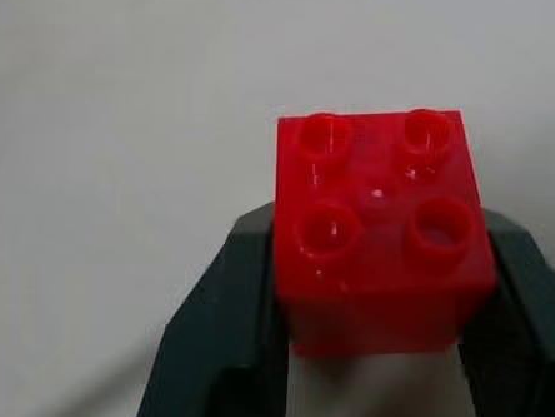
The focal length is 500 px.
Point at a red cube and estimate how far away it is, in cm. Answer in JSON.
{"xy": [384, 264], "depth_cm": 6.7}
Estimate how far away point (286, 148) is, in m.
0.078
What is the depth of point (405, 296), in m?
0.067
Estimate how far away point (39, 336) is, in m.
0.096
